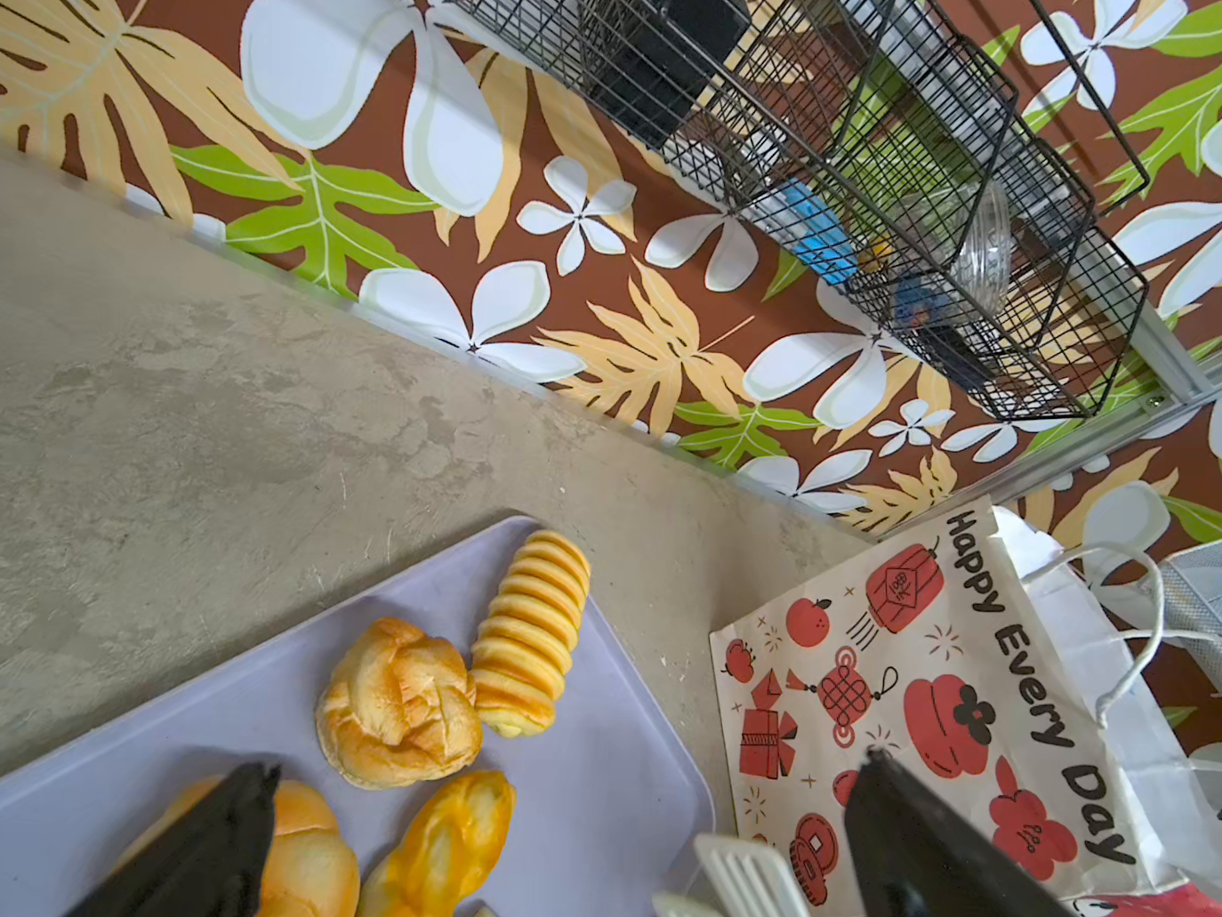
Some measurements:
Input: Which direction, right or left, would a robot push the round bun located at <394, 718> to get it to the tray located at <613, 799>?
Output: right
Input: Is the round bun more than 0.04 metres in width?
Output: Yes
